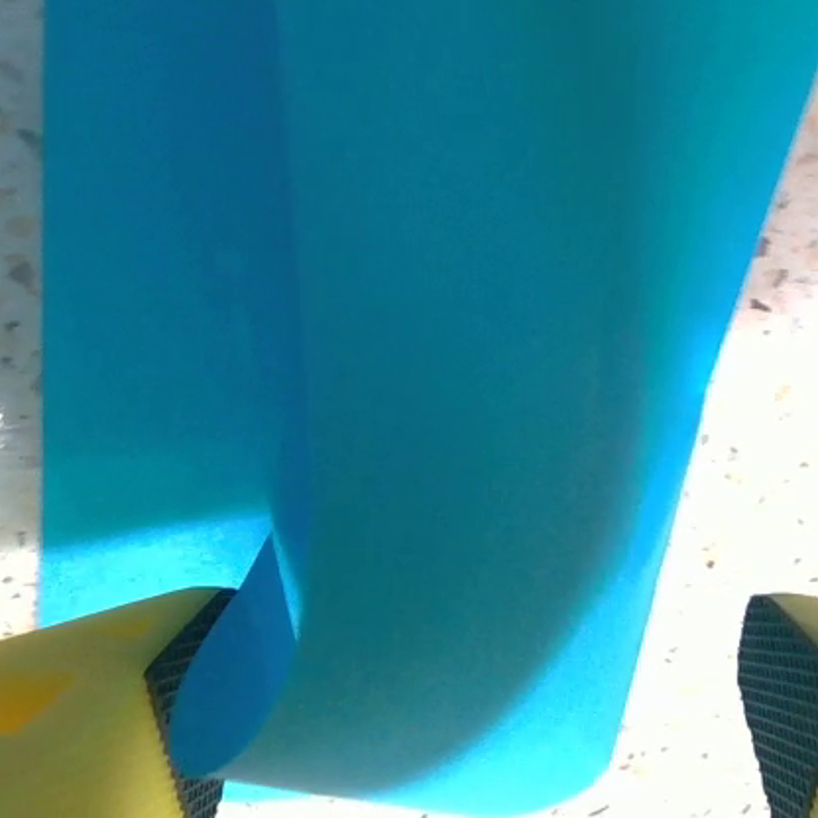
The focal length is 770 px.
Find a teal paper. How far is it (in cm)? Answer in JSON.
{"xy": [415, 150], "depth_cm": 9.2}
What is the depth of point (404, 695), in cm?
13.3
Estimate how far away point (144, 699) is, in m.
0.069
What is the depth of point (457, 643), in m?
0.131
